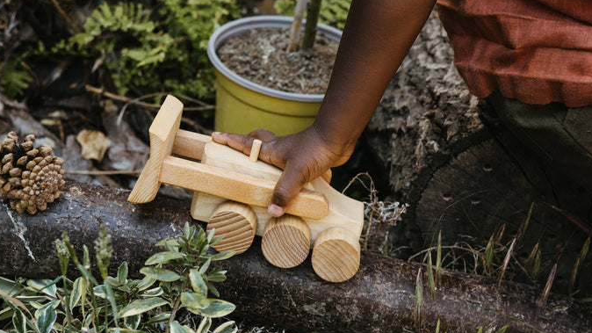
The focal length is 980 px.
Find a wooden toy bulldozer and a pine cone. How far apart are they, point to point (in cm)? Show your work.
Wooden toy bulldozer: pixel (249, 199), depth ≈ 80.4 cm
Pine cone: pixel (26, 173), depth ≈ 81.5 cm
Gap in the image plane ≈ 18.8 cm
Depth gap = 81.5 - 80.4 = 1.1 cm
Straight-line distance = sqrt(gap in the image plane^2 + depth gap^2) = sqrt(18.8^2 + 1.1^2) = 18.8 cm
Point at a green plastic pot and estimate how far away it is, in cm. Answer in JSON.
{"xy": [257, 97], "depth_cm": 99.9}
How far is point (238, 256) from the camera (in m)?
0.84
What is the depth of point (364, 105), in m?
0.79
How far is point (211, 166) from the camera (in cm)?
80.8
